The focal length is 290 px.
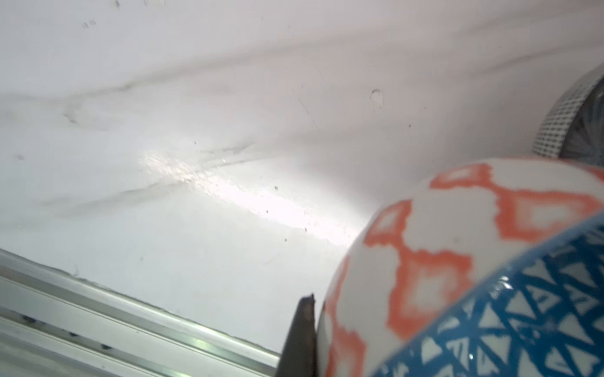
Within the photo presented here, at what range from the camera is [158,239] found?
0.203 m

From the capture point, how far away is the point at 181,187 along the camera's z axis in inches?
7.53

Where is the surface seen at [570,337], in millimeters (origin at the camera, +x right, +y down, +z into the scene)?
(94, 48, 102)

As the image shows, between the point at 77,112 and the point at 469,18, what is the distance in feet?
0.770

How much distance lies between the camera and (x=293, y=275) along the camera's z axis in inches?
7.89

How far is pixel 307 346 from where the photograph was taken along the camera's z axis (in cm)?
8.1

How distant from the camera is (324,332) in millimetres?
75

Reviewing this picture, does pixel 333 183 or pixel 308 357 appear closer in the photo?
pixel 308 357

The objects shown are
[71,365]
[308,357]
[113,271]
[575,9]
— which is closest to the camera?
[308,357]

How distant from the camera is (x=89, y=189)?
198 millimetres

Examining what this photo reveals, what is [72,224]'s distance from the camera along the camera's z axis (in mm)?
206

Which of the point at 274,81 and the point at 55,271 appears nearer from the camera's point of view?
the point at 274,81

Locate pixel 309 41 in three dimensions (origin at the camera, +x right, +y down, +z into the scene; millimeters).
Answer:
(5, -78, 158)

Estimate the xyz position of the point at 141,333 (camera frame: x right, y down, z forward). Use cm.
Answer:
(-11.0, 9.1, 22.5)

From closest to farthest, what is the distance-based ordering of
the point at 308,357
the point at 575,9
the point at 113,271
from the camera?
the point at 308,357 → the point at 575,9 → the point at 113,271

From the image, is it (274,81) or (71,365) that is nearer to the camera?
(274,81)

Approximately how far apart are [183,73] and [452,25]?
0.155m

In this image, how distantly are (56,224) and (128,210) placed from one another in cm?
5.0

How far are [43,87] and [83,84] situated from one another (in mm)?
26

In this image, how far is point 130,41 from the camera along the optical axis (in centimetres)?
16.9

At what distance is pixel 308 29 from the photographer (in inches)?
6.16

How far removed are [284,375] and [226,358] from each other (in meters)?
0.174

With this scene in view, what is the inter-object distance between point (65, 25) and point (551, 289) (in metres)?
0.265
